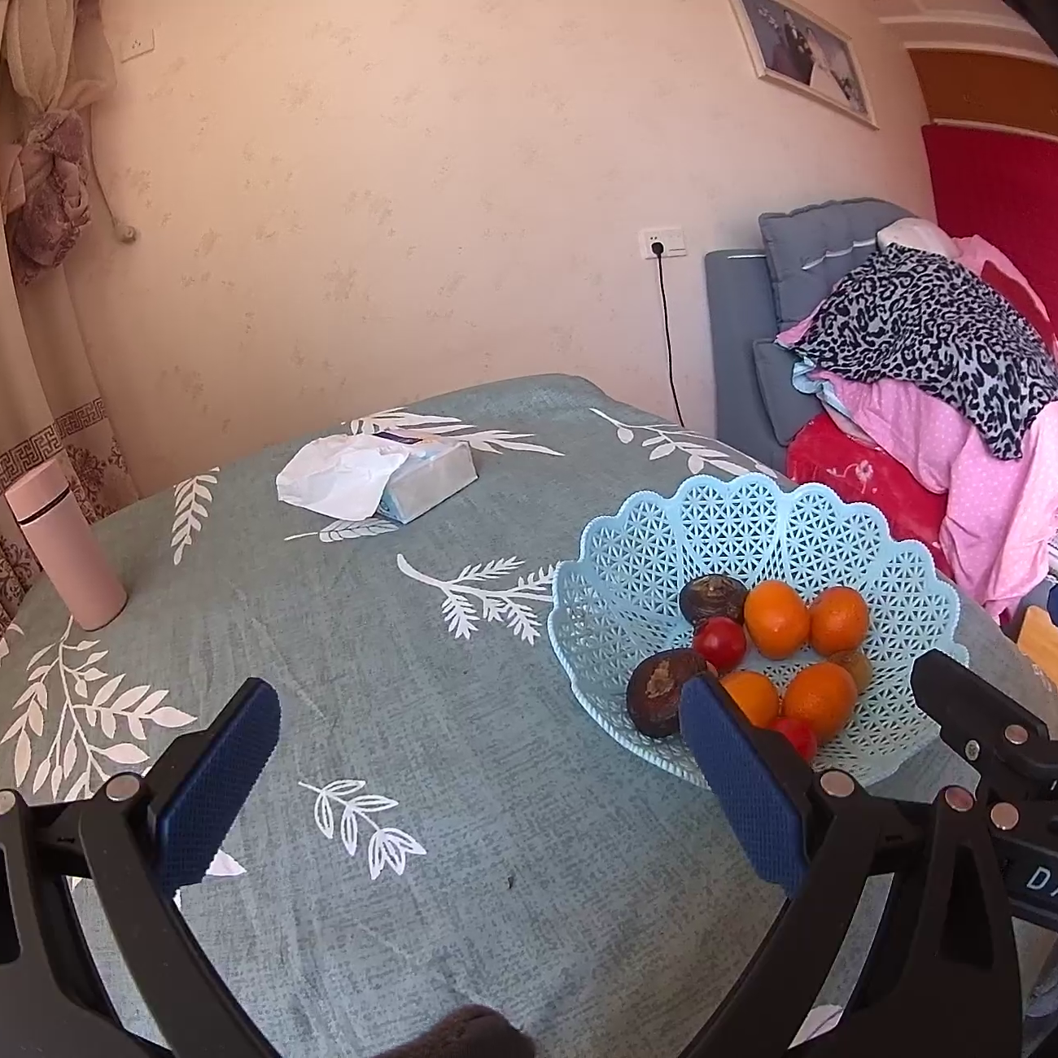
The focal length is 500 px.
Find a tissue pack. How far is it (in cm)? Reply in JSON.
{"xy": [395, 477], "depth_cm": 40.8}
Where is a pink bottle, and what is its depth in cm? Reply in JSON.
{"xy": [66, 554], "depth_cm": 34.3}
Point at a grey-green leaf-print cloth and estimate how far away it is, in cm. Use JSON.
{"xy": [338, 652], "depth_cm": 31.0}
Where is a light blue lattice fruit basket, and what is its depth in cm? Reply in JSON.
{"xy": [729, 522], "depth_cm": 29.1}
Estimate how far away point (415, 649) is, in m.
0.302
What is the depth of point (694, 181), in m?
1.167
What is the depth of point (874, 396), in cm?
97.4
